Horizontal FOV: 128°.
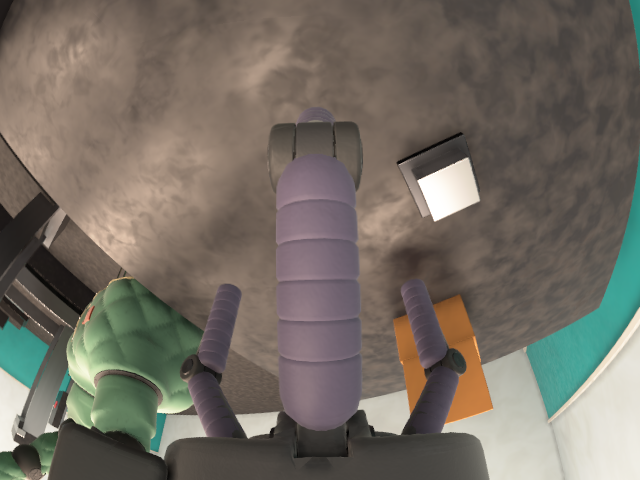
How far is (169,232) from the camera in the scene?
0.398 metres

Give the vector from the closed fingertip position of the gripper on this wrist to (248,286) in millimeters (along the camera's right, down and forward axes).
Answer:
(-122, 76, 341)

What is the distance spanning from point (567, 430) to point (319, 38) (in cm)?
291.6

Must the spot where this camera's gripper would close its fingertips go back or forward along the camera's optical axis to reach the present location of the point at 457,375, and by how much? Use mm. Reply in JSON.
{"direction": "back", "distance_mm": 29}

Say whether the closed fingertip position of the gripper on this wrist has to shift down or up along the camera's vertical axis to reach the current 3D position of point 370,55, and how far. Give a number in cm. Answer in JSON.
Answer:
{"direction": "up", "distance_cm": 19.1}

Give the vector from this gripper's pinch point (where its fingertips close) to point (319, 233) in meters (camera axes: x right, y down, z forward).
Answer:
(0.000, -0.004, -0.091)

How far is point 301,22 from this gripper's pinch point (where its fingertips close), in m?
0.237

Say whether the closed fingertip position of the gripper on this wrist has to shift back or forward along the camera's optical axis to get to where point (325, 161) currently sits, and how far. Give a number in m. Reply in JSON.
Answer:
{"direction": "back", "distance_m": 0.088}

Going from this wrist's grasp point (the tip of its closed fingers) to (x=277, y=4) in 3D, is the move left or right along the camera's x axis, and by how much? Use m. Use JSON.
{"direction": "left", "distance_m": 0.042}

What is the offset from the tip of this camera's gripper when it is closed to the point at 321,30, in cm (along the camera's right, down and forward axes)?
(0.2, -21.1, 9.7)

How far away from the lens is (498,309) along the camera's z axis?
527 millimetres

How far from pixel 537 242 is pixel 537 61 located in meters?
0.309

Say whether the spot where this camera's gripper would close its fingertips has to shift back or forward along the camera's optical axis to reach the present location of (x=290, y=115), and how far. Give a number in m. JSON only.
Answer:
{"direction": "forward", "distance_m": 0.158}

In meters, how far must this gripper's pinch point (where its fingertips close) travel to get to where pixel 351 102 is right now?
0.213

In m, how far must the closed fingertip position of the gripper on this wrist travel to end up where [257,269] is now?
0.331

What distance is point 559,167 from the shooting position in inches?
12.14

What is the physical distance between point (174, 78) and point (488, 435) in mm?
3504

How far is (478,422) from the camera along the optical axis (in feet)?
7.555

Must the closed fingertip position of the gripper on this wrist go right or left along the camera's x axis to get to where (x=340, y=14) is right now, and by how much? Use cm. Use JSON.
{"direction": "right", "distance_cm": 2.0}

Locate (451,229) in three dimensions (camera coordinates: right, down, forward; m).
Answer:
(0.193, -0.015, 0.389)
